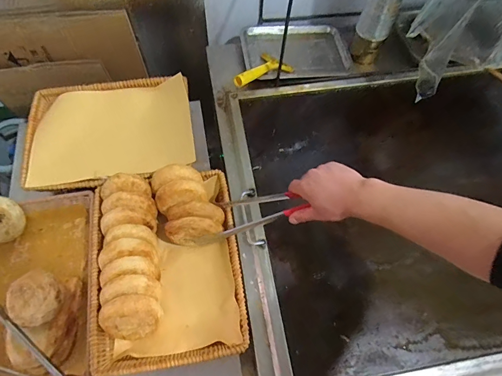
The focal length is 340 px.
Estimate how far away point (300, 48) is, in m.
0.924
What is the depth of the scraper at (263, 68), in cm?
88.1
